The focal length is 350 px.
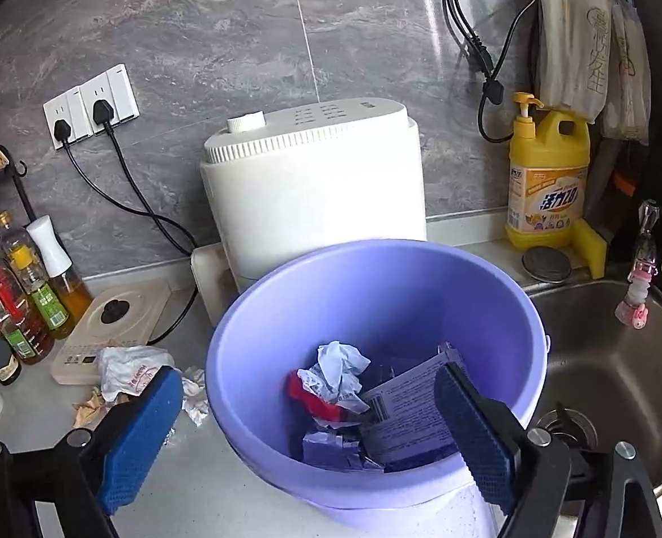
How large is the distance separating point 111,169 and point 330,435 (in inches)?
19.59

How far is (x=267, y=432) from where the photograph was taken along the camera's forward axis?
8.71 inches

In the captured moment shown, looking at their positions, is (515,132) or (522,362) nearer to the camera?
(522,362)

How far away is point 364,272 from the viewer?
274 mm

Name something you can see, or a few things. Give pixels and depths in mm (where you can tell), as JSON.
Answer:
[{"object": "steel sink", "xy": [619, 375]}, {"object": "purple bucket", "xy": [251, 335], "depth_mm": 230}]

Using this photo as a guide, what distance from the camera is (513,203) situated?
471 millimetres

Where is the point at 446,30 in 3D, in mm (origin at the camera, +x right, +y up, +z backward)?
(167, 329, -382)

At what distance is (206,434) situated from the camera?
1.053 ft

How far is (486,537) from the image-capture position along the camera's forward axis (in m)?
0.194

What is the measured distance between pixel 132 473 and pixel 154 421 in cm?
1.9

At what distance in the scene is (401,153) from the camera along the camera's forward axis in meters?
0.263

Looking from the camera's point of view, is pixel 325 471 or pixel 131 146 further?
pixel 131 146

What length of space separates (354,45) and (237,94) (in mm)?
173

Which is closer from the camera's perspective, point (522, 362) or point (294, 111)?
point (522, 362)

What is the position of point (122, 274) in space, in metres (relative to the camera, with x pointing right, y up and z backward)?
(-0.381, -0.011, -0.556)

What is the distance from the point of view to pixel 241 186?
0.257 meters

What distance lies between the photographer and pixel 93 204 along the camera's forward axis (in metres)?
0.486

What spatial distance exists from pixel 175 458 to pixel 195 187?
38.0cm
